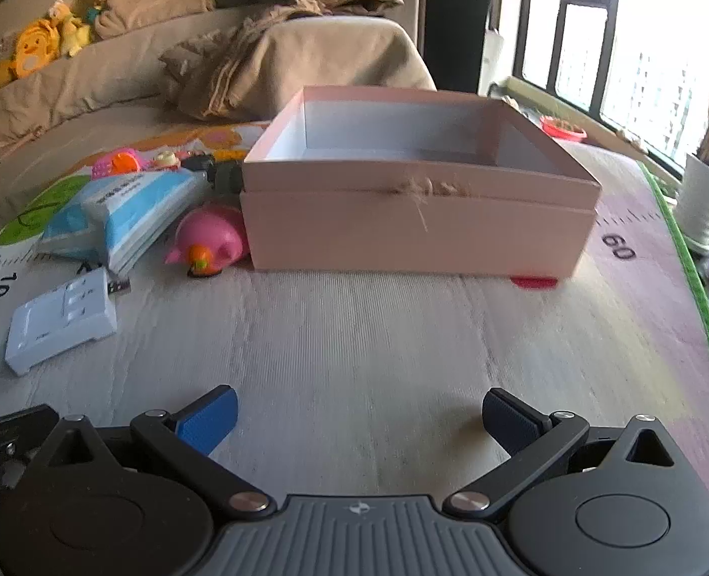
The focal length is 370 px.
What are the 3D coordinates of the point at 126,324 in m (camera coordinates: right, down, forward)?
(-0.131, 0.020, 0.186)

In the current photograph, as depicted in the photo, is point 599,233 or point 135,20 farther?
point 135,20

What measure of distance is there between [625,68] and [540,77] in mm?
1120

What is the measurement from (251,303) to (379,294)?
7.0 cm

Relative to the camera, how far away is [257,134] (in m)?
0.394

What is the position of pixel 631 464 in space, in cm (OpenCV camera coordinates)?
(5.8, 3.6, 5.6)

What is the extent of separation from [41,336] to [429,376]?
8.16 inches

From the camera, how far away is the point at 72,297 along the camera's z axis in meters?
0.175

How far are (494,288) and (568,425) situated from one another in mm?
139

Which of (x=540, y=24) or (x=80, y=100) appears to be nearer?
(x=80, y=100)

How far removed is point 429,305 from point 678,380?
0.522 ft

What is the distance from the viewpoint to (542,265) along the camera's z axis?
20.8 centimetres

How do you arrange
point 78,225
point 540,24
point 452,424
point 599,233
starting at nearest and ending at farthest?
point 452,424
point 78,225
point 599,233
point 540,24

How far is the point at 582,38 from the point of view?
2.068 m

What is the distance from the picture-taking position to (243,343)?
17.8 cm

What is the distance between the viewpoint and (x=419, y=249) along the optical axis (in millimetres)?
208

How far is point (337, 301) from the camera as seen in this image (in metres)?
0.200

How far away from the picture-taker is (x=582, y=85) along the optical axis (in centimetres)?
227.8

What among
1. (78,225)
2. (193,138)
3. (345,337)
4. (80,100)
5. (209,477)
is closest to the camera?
(209,477)

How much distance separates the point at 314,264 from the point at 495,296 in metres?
0.106

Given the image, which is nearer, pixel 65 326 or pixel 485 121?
pixel 65 326

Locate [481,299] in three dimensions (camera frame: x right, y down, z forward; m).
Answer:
(0.071, 0.006, 0.203)

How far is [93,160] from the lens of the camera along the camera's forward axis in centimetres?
39.4
